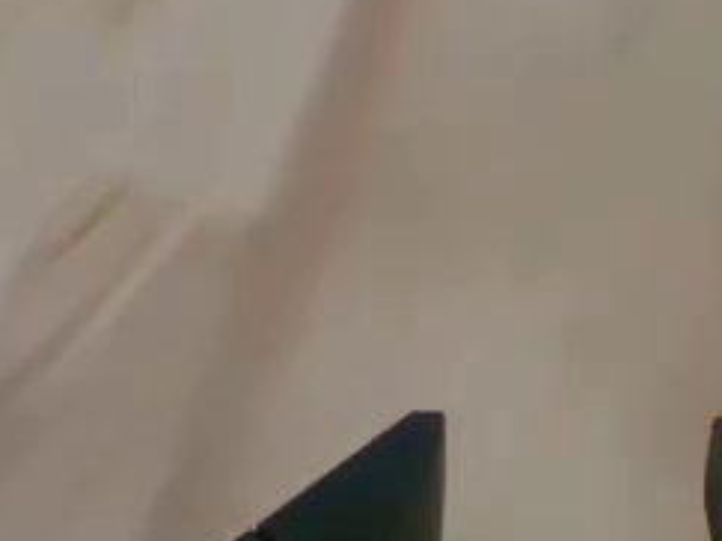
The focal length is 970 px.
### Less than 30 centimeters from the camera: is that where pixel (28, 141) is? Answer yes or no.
yes

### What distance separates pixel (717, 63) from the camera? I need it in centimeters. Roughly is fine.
About 23 centimeters from the camera.

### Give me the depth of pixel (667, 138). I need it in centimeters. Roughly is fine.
23 centimeters, roughly.

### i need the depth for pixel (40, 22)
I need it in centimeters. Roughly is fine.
Close to 24 centimeters.

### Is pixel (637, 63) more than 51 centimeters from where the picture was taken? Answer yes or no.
no

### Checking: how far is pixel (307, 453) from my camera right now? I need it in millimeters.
Somewhere near 208 millimeters.

